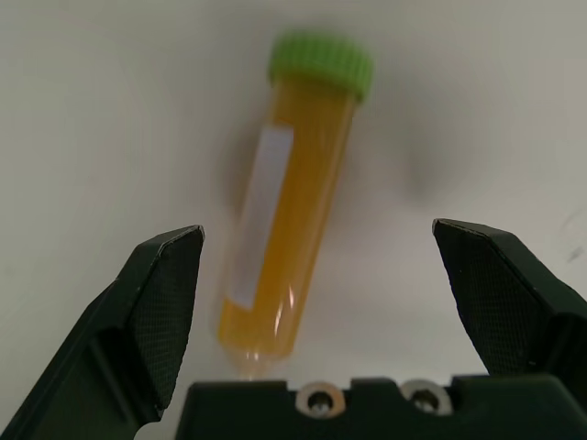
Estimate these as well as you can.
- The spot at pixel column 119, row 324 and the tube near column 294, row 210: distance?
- about 0.066 m
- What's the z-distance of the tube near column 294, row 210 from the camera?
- about 0.116 m
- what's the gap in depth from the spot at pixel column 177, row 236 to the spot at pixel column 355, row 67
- about 0.026 m
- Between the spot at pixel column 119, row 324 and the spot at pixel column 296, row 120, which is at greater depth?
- the spot at pixel column 296, row 120
